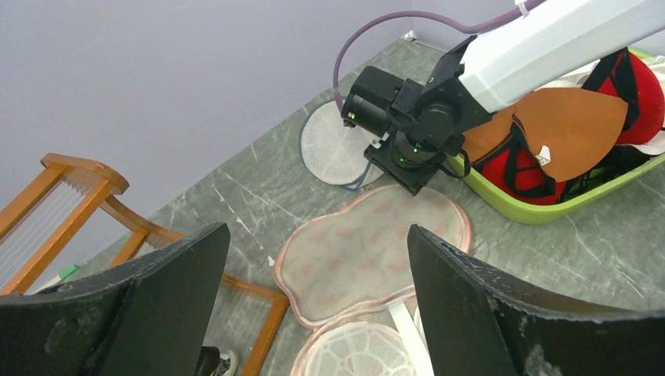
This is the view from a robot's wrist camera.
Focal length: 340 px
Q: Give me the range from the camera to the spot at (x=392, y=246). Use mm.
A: 528 mm
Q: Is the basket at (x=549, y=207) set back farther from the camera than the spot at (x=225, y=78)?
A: No
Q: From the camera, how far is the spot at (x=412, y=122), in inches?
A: 14 in
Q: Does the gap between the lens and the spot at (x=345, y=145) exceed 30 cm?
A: Yes
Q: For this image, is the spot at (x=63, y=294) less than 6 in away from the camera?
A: Yes
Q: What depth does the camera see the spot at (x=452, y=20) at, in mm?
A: 743 mm
